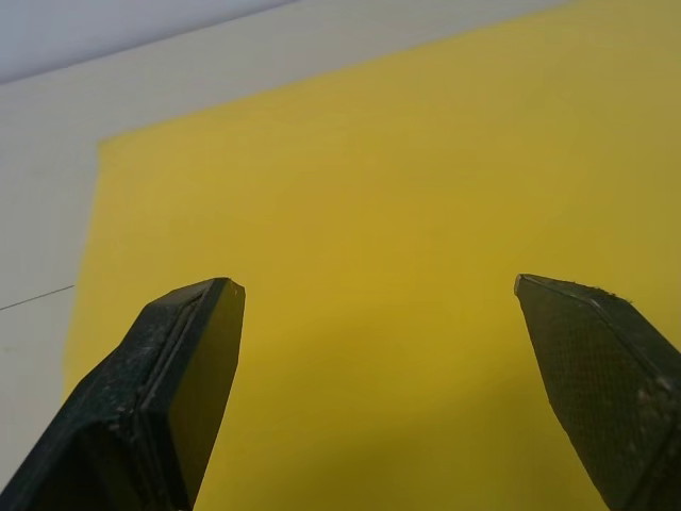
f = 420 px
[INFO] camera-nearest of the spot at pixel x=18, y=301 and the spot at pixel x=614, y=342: the spot at pixel x=614, y=342
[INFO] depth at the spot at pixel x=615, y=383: 6.5 cm
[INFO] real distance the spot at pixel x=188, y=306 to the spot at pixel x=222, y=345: 1.2 cm
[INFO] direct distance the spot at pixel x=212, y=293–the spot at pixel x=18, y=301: 20.3 cm
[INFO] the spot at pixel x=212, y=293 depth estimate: 8.0 cm
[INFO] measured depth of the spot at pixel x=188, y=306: 7.5 cm
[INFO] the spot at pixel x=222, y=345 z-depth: 8.2 cm
